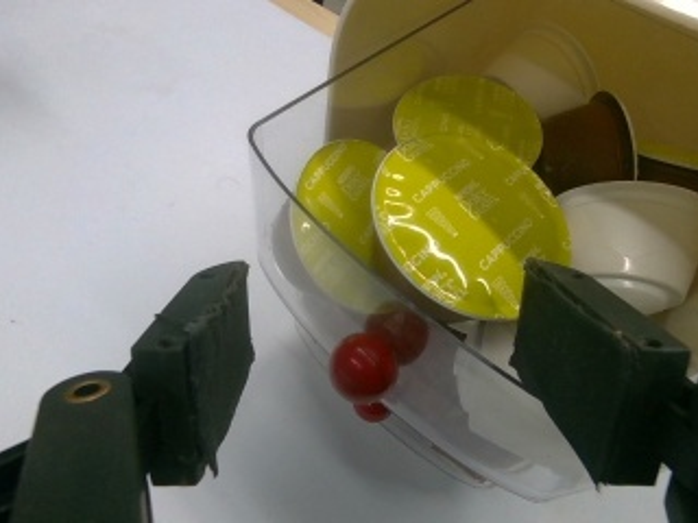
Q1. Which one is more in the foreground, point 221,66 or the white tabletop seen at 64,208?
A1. The white tabletop seen at 64,208 is nearer.

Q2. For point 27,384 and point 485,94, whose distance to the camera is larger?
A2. Point 27,384 is the farther one.

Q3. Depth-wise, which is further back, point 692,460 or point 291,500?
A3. Point 291,500 is deeper.

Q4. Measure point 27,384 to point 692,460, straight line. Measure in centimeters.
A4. 26.0cm or so.

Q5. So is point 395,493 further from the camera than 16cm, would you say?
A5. yes

